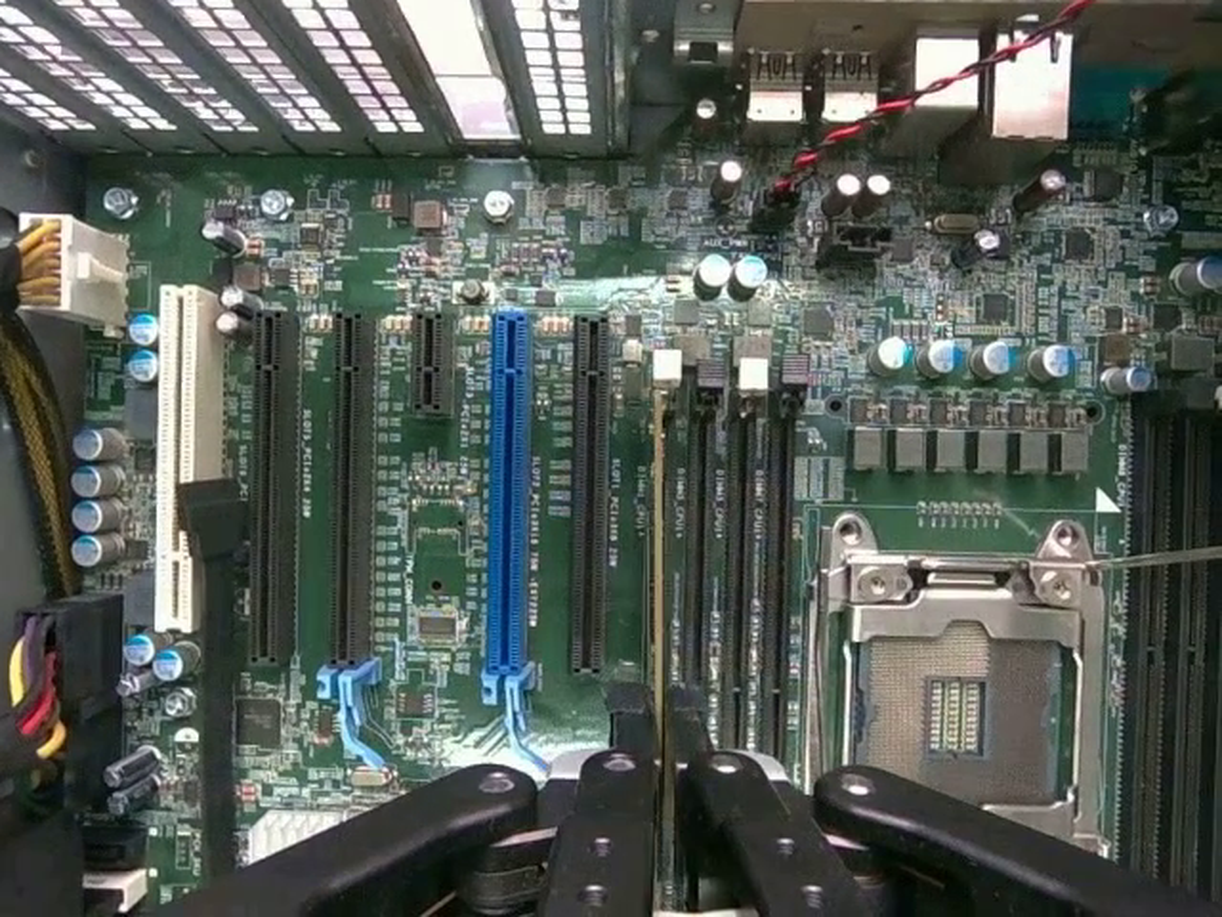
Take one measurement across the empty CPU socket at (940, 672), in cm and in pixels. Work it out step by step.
True size ≈ 6.6 cm
Endpoints: (847, 668), (1100, 681)
Size in the image = √((1100 − 847)² + (681 − 668)²) = 253 px
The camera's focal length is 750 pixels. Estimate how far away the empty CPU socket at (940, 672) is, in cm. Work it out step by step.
Distance = focal length × true size / size in the image = 750 × 6.6 / 253 = 19.6 cm
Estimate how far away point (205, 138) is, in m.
0.19
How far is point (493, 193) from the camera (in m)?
0.20
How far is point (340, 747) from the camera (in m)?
0.20
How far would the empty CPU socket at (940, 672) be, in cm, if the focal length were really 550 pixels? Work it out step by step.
Distance = focal length × true size / size in the image = 550 × 6.6 / 253 = 14.3 cm
